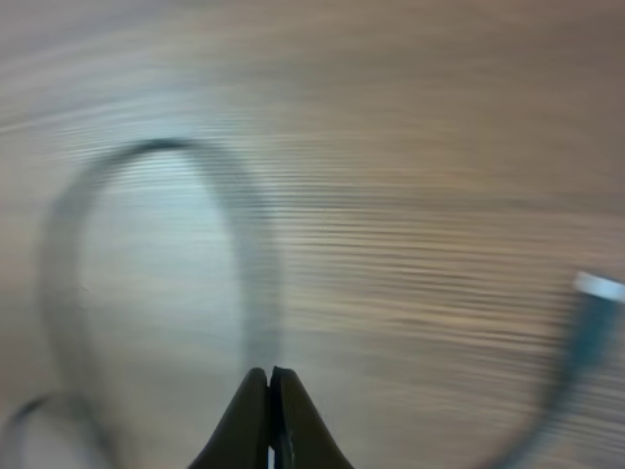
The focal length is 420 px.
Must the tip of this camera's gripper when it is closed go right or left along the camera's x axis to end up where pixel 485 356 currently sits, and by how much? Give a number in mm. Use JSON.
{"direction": "right", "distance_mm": 77}

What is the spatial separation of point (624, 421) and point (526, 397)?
0.030 meters

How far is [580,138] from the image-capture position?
0.165m

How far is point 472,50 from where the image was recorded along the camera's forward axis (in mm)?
178

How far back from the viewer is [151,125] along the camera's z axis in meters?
0.229

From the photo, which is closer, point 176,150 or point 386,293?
point 386,293

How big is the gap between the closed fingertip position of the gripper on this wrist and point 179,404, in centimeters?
15.1

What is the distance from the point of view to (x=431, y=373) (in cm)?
18.0

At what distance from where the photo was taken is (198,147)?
0.219 meters

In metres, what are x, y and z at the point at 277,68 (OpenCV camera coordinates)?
(-0.017, -0.081, 0.205)

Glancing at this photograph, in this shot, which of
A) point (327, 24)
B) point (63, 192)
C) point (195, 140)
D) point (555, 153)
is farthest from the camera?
point (63, 192)

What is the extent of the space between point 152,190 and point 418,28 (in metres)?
0.155

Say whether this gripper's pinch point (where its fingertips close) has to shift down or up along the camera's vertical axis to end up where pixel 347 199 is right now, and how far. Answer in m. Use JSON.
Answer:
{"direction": "up", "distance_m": 0.050}

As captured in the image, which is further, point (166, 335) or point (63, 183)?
point (63, 183)

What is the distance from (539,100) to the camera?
0.558 ft

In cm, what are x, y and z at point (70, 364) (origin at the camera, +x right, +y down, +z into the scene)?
(-14.8, 8.0, 24.5)

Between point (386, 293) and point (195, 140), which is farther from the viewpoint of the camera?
point (195, 140)

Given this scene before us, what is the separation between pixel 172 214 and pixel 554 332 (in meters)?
0.182

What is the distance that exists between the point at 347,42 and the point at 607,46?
0.099 m

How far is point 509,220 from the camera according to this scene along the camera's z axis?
0.565ft

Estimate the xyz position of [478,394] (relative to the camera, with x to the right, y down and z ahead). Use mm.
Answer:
(66, 64, 175)

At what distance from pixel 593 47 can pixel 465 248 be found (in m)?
0.086

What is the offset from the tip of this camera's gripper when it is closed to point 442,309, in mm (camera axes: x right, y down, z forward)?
(62, -4, 85)

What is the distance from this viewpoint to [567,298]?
166mm

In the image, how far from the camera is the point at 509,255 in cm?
17.2

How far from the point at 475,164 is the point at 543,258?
1.73 inches

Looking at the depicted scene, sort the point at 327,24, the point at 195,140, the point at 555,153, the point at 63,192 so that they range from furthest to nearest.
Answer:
the point at 63,192 → the point at 195,140 → the point at 327,24 → the point at 555,153
